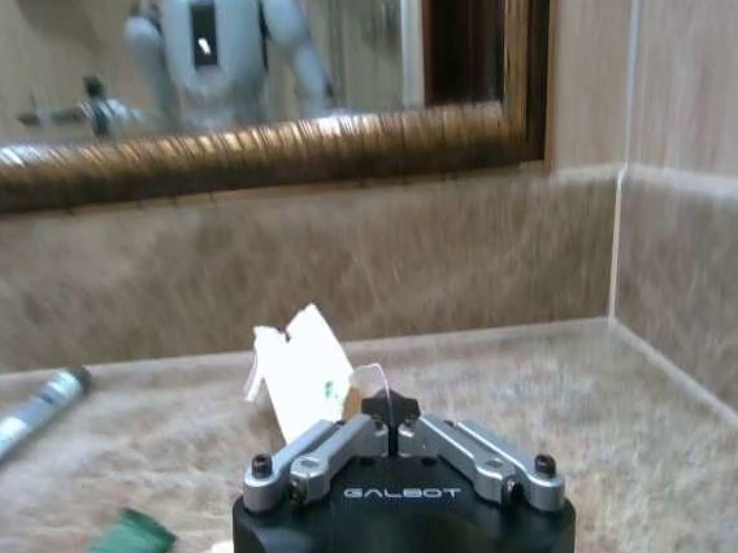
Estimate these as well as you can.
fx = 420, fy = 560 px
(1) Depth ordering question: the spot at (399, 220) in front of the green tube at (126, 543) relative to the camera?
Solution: no
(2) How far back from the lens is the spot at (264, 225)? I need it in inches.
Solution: 16.9 in
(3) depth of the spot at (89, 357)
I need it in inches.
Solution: 17.8 in
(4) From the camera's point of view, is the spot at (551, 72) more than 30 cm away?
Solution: yes
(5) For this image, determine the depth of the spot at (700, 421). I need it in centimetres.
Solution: 31.0 cm
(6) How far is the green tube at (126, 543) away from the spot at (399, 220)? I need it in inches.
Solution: 11.8 in
